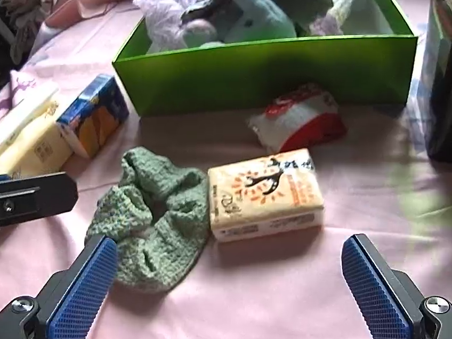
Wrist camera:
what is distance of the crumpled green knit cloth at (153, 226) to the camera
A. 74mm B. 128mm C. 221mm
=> C.
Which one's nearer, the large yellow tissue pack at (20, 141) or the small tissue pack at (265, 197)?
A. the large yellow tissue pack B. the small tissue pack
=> B.
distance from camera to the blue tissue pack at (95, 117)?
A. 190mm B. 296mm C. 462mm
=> B.
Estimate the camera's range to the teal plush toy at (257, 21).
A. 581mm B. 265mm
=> B.
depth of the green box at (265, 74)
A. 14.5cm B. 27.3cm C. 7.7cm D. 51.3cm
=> B.
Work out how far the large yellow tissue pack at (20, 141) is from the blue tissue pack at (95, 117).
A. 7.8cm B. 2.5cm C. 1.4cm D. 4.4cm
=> A.
